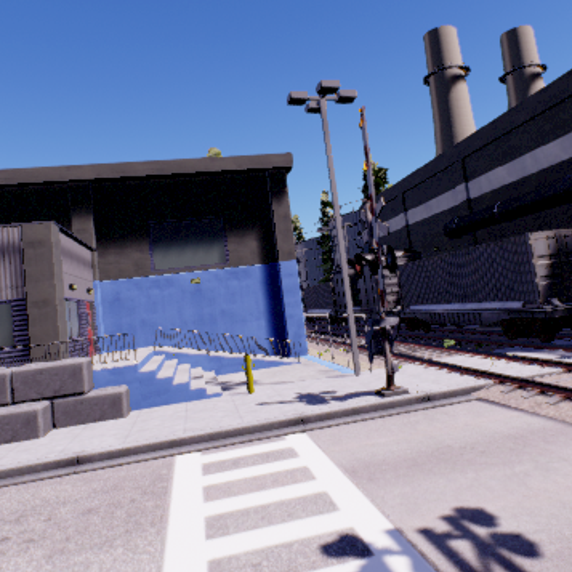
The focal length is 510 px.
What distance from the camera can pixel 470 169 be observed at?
29.3m

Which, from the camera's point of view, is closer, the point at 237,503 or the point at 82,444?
the point at 237,503

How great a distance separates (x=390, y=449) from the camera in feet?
32.4

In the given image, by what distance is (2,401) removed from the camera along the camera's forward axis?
14.9 m

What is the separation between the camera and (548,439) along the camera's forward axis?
915 cm

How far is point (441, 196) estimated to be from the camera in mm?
33076

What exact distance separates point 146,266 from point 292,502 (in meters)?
20.3

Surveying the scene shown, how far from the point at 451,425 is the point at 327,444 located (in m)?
2.65

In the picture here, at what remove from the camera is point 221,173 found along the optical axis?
2697 centimetres

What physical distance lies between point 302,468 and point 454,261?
16371 mm

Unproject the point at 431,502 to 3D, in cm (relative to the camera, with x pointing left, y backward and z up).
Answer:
(-204, -727, -297)

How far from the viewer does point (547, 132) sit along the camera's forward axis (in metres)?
22.7

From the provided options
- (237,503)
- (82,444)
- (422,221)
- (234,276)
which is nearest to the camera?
(237,503)

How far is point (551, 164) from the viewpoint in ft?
74.5

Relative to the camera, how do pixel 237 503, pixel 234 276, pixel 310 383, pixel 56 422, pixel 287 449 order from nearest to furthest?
pixel 237 503, pixel 287 449, pixel 56 422, pixel 310 383, pixel 234 276

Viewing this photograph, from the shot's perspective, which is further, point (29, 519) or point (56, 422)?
point (56, 422)

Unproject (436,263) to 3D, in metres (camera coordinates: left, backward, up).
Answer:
(-7.49, -25.02, 1.19)

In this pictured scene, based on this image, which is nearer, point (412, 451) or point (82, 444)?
point (412, 451)

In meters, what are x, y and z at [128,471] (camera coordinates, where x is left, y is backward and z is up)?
(3.15, -10.80, -3.71)

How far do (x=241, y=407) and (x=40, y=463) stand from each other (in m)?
5.08

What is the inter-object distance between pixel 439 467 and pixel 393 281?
24.0m

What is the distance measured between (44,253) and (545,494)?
16236 millimetres

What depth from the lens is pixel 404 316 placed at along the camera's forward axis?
29.5 meters
